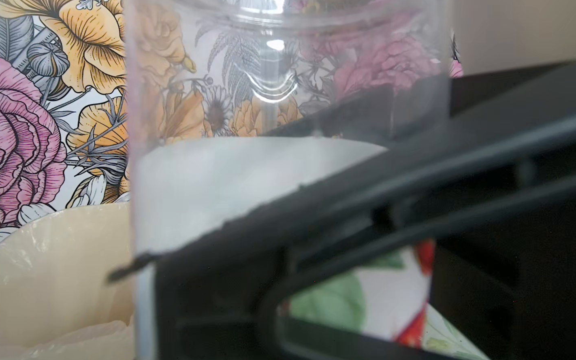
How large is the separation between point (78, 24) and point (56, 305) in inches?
15.78

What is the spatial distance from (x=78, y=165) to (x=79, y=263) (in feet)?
0.684

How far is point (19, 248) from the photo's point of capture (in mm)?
299

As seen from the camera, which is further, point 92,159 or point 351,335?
point 92,159

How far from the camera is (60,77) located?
428 mm

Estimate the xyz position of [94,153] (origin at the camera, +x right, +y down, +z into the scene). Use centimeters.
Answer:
(-36.1, -4.9, 50.1)

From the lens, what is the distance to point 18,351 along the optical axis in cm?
18.8

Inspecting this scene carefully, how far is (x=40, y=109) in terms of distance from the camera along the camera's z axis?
0.419 m

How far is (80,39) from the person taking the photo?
17.13 inches

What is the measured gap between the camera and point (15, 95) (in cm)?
39.1

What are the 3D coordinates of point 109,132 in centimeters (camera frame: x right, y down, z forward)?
(-34.4, -8.8, 51.3)

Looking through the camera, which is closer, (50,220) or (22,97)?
(50,220)

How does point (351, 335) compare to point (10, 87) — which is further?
point (10, 87)

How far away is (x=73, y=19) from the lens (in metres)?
0.422

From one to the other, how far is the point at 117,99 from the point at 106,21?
131mm

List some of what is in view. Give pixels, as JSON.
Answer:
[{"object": "jar", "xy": [283, 40]}]

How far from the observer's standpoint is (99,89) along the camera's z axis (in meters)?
0.481

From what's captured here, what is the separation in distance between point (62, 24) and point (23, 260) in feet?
1.130
